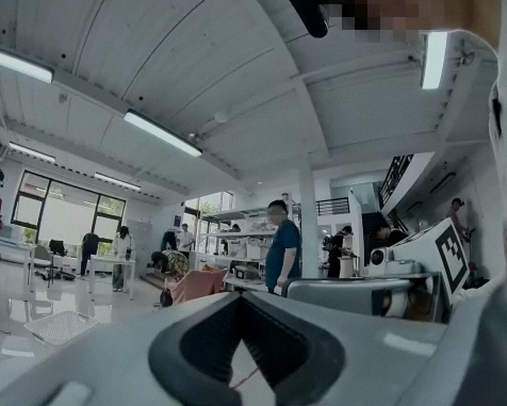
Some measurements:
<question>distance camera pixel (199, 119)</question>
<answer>213 cm</answer>
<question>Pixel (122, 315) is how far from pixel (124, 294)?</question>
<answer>113 cm</answer>
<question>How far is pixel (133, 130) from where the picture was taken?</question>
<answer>216 cm</answer>
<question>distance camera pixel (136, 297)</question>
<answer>247 cm</answer>
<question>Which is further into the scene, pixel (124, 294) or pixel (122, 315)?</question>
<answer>pixel (124, 294)</answer>
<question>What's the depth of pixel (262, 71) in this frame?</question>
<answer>146 cm</answer>
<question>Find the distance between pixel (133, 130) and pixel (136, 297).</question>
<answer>320 cm</answer>
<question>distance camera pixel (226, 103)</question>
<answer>188 cm</answer>
